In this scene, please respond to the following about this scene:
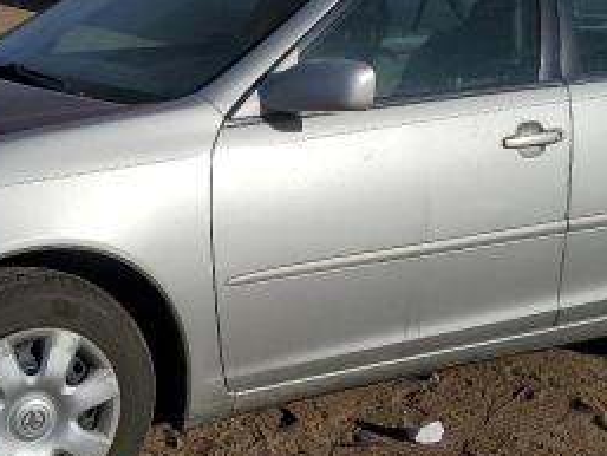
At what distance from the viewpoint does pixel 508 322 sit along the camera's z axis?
361cm

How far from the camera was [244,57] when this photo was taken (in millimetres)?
3165

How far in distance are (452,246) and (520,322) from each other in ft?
1.41

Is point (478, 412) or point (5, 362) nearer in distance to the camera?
point (5, 362)

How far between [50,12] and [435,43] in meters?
1.51

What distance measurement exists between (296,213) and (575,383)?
1.57 m

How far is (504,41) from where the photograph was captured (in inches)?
142

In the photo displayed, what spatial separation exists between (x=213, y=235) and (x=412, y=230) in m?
0.62

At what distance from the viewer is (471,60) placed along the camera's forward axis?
353 cm

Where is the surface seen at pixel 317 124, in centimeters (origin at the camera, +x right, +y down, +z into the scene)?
(4, -28, 312)

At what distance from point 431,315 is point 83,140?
1178 mm

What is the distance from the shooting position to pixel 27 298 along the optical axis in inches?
108

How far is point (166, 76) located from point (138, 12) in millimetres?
636

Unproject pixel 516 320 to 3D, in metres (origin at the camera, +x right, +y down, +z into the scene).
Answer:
(0.65, 0.28, 3.62)

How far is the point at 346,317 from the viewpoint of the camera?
3.25 metres

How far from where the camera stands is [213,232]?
9.70ft

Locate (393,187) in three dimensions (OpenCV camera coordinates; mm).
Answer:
(245, -111, 3221)

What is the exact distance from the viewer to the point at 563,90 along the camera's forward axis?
359cm

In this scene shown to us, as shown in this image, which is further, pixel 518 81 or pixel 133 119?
pixel 518 81

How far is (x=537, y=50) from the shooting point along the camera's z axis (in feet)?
11.9

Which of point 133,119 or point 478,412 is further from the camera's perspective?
point 478,412
